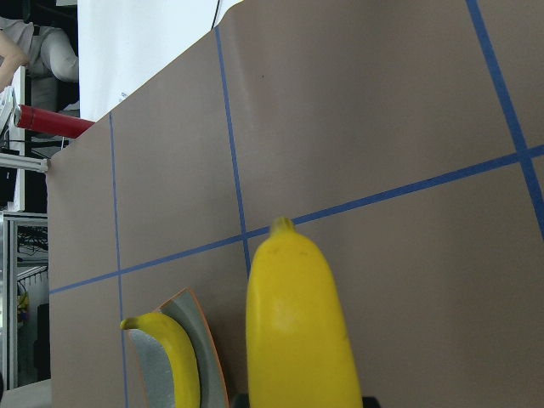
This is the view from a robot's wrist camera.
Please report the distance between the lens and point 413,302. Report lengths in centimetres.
45.6

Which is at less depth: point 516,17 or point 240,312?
point 516,17

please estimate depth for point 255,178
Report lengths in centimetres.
63.7

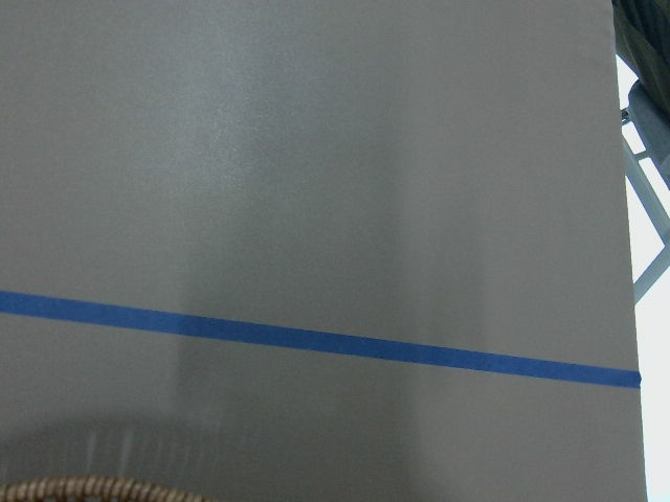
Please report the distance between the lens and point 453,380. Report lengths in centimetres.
26.3

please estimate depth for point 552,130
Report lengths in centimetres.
32.2

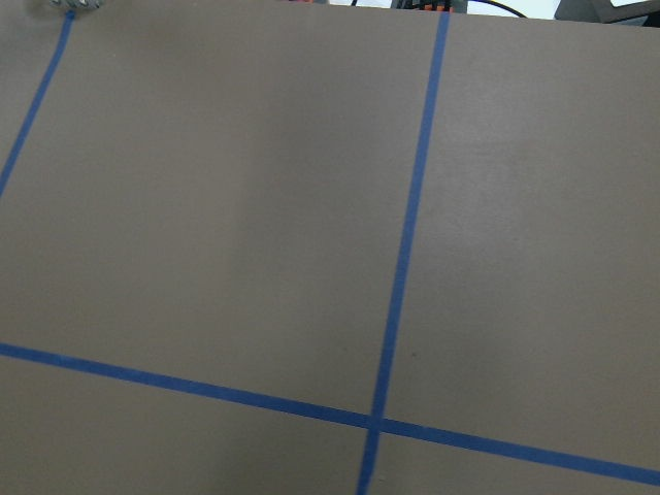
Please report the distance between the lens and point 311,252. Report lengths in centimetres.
41.5

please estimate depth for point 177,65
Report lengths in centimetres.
49.0

